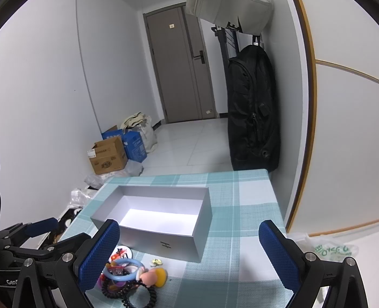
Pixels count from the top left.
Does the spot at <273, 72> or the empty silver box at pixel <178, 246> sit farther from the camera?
The spot at <273, 72>.
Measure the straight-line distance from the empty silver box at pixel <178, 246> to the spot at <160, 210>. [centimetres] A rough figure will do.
Approx. 12 cm.
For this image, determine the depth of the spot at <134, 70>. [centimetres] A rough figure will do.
Approx. 195 cm.
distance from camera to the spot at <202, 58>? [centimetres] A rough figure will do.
Approx. 218 cm.
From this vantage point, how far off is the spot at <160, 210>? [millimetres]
Approx. 301 mm.
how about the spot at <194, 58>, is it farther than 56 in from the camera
Yes.
